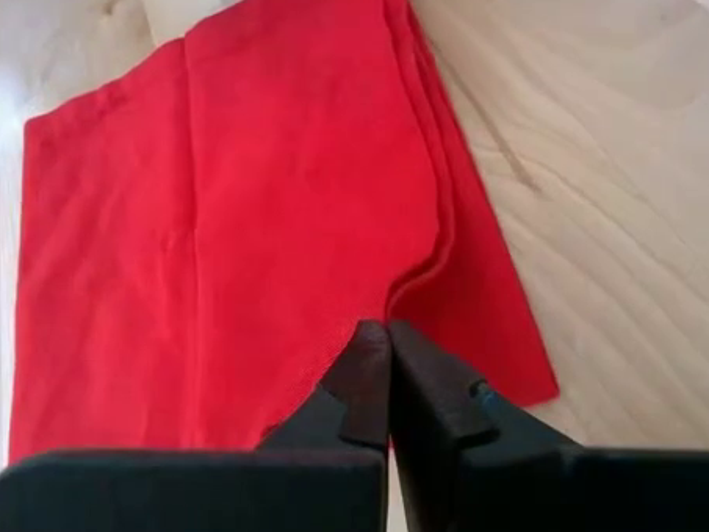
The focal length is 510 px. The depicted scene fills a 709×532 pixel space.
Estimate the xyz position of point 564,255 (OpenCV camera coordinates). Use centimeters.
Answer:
(6.1, -0.3, 14.9)

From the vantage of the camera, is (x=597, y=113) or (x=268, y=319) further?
(x=268, y=319)

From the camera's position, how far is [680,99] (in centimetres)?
14.8

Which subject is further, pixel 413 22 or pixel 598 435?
pixel 413 22

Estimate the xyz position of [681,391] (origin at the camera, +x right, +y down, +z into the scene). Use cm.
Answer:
(8.0, 3.1, 12.6)

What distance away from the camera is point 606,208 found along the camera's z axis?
0.484 ft

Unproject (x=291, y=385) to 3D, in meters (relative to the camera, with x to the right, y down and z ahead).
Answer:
(-0.021, 0.041, 0.173)

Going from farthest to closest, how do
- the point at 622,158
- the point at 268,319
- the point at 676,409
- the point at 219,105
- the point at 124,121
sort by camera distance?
the point at 124,121, the point at 219,105, the point at 268,319, the point at 622,158, the point at 676,409

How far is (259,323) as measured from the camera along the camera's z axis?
185 millimetres

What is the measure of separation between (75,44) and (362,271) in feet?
0.935

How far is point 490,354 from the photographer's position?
0.483 feet

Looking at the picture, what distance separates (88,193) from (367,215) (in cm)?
16.8

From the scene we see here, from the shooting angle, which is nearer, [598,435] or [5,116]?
[598,435]

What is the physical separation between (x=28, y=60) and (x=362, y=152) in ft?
1.012

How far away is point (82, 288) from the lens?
239mm

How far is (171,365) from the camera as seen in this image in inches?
7.85

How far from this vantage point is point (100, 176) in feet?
0.858

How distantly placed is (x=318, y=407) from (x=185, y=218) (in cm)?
17.3

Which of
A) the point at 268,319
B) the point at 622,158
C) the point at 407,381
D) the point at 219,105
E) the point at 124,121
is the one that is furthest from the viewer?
the point at 124,121

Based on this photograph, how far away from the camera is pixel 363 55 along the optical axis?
0.671 feet

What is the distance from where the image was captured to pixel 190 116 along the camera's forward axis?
0.789 feet
